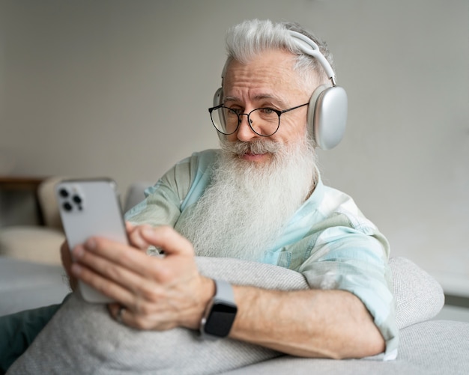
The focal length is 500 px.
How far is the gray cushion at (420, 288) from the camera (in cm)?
138.5
